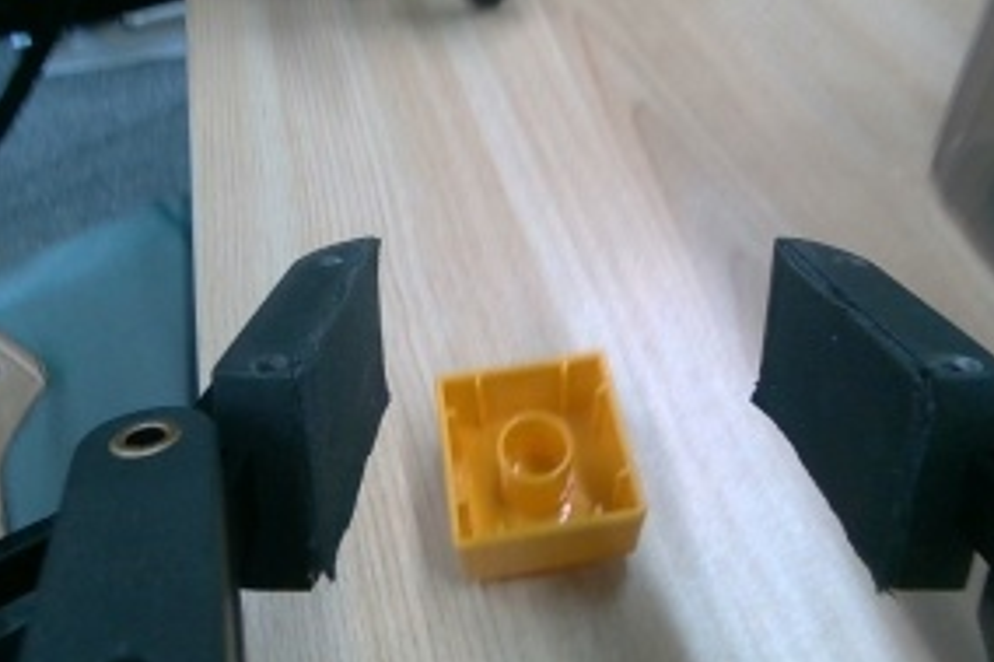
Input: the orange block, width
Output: 3.1 centimeters
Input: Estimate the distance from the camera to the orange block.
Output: 13.0 centimeters
